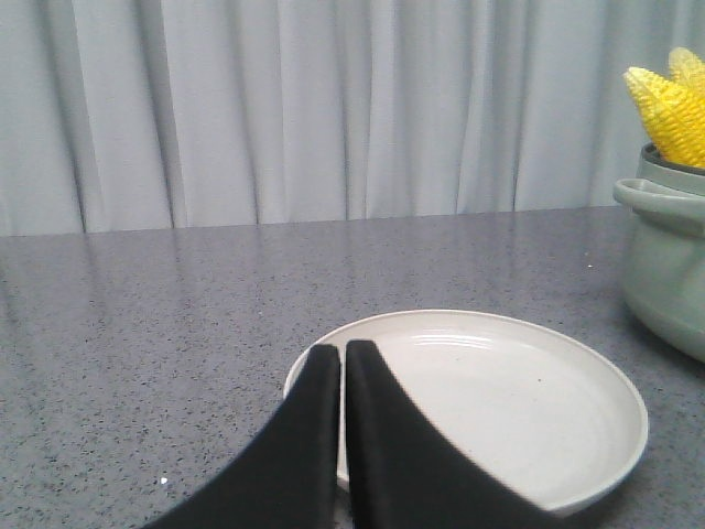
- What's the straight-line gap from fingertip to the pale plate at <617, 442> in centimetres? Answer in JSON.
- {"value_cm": 22.3}
